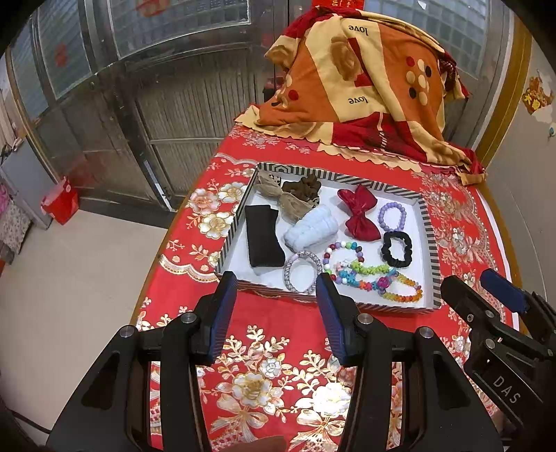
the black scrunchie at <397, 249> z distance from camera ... 320 millimetres
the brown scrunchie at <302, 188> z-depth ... 369 millimetres
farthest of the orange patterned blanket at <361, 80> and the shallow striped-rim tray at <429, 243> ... The orange patterned blanket
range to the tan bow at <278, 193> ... 351 millimetres
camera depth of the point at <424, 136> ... 439 millimetres
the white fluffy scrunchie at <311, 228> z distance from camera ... 304 millimetres
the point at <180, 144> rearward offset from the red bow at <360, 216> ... 620 millimetres
